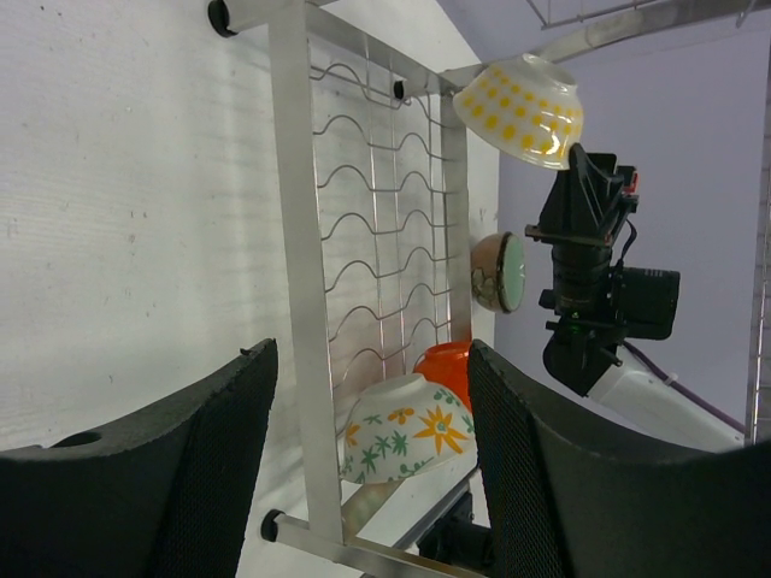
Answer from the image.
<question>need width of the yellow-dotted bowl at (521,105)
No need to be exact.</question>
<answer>10 cm</answer>
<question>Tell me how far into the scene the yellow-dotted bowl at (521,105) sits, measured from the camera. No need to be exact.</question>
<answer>36 cm</answer>
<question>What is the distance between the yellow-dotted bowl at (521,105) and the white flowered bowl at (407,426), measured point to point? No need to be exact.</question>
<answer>26 cm</answer>
